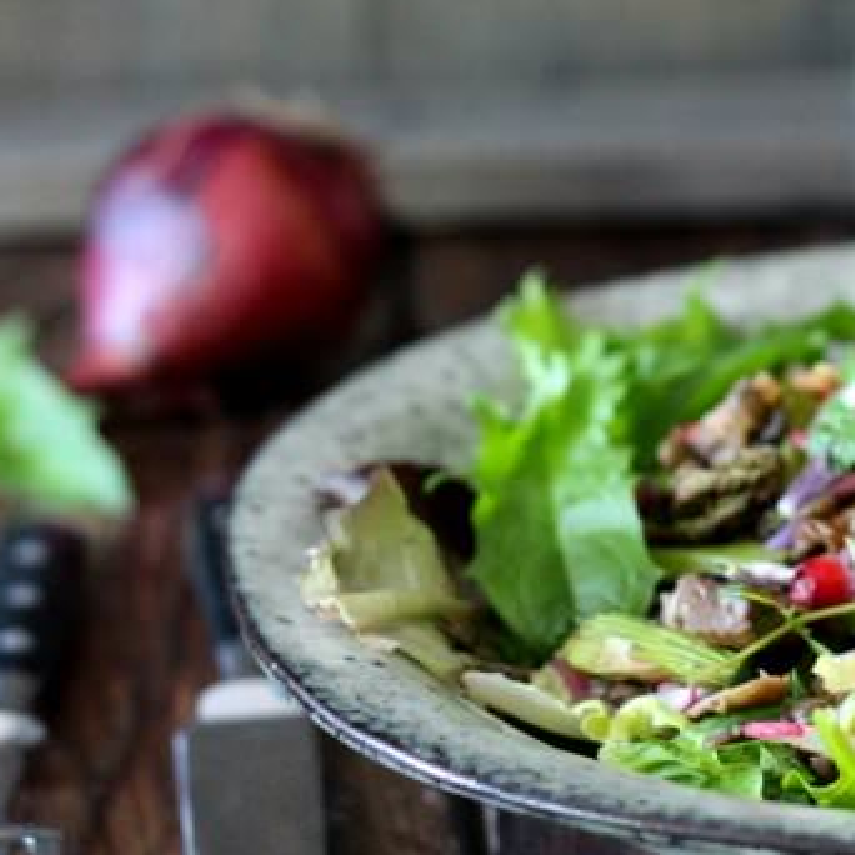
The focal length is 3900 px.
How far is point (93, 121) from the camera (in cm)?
112.8
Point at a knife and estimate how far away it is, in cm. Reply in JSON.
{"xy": [256, 831], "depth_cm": 69.8}
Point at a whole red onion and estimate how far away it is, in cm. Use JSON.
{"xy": [223, 251], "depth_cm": 91.2}
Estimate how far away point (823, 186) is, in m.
1.089
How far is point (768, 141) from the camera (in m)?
1.086
